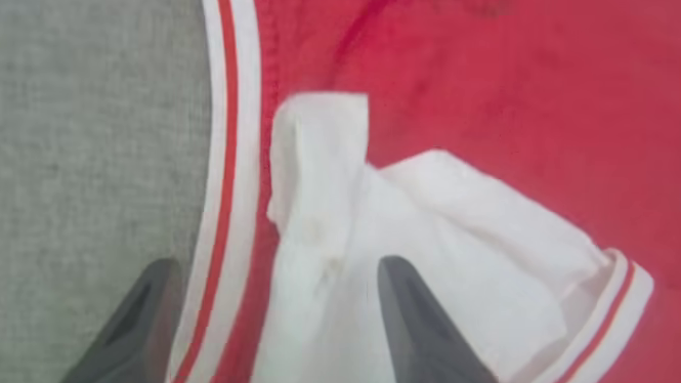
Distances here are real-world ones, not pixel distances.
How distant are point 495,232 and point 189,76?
0.10m

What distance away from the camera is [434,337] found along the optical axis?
8.3cm

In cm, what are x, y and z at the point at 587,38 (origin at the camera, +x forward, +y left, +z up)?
(20.4, -9.4, 5.9)

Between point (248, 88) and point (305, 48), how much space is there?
0.02 metres

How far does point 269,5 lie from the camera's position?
155 mm

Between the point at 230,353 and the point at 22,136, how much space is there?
0.08 metres

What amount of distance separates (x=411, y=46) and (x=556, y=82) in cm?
6.0

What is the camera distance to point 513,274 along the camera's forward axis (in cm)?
15.7

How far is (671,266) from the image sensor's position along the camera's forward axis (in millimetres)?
193

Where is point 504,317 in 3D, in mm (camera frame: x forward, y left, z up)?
(152, -49, -38)

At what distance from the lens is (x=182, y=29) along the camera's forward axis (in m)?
0.15

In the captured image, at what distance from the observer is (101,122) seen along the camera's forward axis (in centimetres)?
13.6

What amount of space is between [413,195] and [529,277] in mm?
45

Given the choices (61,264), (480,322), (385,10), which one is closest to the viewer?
(61,264)

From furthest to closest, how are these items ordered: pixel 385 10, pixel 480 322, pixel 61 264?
pixel 385 10 > pixel 480 322 > pixel 61 264

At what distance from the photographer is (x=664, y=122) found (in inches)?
8.16

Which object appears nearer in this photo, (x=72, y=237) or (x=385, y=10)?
(x=72, y=237)

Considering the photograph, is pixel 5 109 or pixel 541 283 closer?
pixel 5 109

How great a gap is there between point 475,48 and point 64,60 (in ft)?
0.44

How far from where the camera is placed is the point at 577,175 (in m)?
0.19

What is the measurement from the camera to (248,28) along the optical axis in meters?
0.15

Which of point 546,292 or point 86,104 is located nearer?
point 86,104

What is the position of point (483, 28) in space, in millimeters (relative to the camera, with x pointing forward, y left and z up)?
(187, -50, 58)
